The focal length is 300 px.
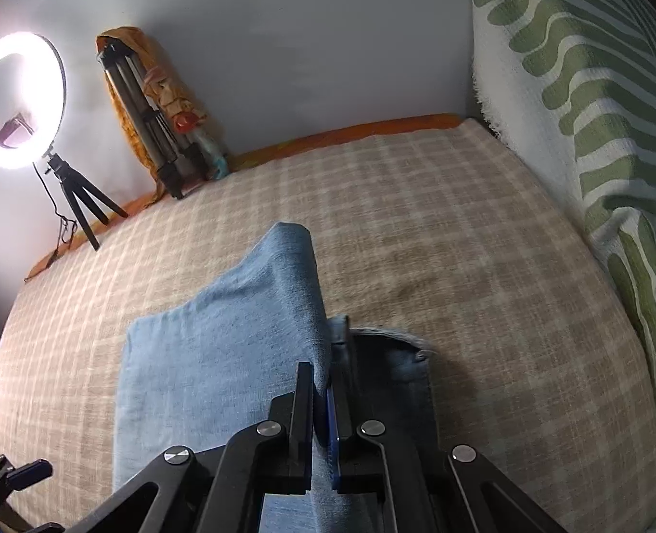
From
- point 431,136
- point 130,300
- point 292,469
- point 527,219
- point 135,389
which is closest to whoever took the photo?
point 292,469

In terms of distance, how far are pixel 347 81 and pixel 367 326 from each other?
38.0 cm

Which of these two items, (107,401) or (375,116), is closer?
(107,401)

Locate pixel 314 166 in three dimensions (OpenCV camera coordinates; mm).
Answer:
(-18, -139, 398)

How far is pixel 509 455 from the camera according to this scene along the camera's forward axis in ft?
0.47

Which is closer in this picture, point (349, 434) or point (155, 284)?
point (349, 434)

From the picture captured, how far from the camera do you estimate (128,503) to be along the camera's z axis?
0.130 ft

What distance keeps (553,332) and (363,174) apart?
28.0cm

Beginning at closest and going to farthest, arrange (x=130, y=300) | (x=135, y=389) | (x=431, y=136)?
(x=135, y=389)
(x=130, y=300)
(x=431, y=136)

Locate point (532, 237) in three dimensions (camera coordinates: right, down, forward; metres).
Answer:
(0.209, -0.034, 0.252)

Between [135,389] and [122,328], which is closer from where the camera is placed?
[135,389]

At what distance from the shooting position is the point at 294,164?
1.358ft

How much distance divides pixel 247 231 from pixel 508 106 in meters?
0.38

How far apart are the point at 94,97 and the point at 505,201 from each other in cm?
63.0

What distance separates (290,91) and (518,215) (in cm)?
36.8

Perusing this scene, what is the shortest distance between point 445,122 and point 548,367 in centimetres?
40.6

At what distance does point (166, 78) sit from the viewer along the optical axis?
1.046ft

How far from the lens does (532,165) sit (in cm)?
29.4

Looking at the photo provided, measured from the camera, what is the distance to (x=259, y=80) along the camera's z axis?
1.272 feet

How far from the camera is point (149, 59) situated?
0.953ft

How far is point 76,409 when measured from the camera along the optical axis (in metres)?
0.23

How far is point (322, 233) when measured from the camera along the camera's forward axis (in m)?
0.31

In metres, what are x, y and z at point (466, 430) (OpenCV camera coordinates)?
(0.096, 0.109, 0.165)
